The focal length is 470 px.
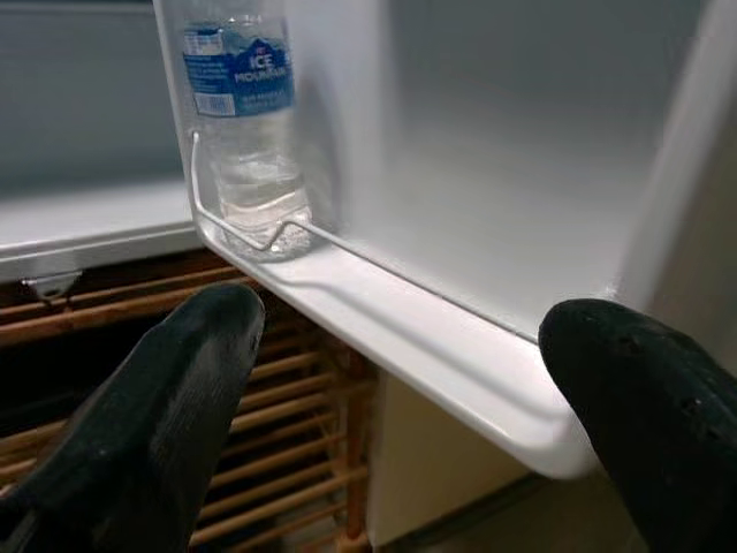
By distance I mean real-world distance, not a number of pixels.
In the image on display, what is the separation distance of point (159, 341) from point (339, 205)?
26.0 centimetres

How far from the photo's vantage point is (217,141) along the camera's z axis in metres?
0.27

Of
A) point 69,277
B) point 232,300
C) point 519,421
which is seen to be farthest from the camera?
point 69,277

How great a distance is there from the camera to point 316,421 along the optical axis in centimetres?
64.6

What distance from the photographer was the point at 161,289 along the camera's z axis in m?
0.43

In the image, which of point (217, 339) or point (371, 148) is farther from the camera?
point (371, 148)

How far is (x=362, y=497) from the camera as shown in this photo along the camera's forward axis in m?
0.75

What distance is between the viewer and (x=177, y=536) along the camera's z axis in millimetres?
65

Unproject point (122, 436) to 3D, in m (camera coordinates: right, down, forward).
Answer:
(-0.029, 0.019, 0.055)

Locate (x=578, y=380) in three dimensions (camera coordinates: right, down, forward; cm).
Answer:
(4.0, 2.1, 8.9)

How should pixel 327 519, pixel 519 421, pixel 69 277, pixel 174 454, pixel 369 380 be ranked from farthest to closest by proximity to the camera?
pixel 327 519, pixel 369 380, pixel 69 277, pixel 519 421, pixel 174 454

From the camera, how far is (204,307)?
0.268 feet

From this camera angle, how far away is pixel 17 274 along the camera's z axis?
1.330 feet

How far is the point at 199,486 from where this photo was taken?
0.238 ft

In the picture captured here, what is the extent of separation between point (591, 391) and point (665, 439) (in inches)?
0.76

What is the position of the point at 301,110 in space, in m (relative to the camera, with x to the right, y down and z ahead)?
(-0.045, -0.110, 0.319)

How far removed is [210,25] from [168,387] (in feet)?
0.79

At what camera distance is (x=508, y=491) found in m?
0.89

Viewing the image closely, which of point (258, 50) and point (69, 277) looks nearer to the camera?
point (258, 50)

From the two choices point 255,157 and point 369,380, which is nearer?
point 255,157

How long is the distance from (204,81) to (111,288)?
0.860 ft

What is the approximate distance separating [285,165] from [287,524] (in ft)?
2.39

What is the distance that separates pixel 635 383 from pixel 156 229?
452 millimetres
